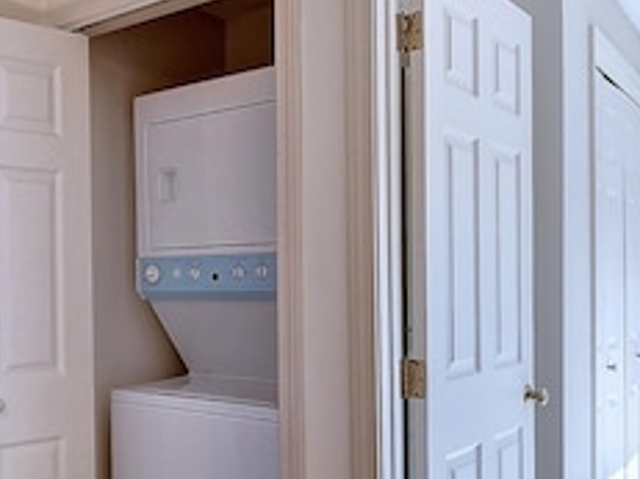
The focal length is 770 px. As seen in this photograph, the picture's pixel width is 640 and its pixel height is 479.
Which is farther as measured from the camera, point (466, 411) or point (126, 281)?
point (126, 281)

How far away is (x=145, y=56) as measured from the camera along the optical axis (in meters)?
2.74

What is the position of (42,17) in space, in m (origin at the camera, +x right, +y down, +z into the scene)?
(-0.89, -0.71, 2.36)

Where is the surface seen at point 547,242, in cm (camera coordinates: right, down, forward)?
(69, 2, 273)

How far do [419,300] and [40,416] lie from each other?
1.13 metres

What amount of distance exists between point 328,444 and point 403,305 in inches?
14.5

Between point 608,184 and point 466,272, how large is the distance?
1.44 metres

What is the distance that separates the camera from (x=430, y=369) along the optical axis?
6.24 feet

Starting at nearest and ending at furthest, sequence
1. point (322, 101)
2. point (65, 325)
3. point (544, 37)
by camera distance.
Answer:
point (322, 101), point (65, 325), point (544, 37)

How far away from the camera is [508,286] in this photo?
2320mm

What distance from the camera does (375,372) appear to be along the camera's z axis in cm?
179

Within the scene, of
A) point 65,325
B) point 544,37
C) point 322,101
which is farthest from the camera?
point 544,37

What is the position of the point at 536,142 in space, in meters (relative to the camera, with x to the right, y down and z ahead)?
(0.66, -0.30, 2.75)

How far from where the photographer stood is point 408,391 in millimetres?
1882

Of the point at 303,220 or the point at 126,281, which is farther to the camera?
the point at 126,281

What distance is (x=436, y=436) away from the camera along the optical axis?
1.92m

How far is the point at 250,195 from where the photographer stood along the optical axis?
2.34 metres

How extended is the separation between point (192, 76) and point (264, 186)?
850mm

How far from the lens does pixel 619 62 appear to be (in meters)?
3.48

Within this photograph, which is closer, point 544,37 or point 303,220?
point 303,220

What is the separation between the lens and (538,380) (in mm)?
2752

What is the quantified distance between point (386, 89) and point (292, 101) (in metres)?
0.22

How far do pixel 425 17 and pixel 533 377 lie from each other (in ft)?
3.99
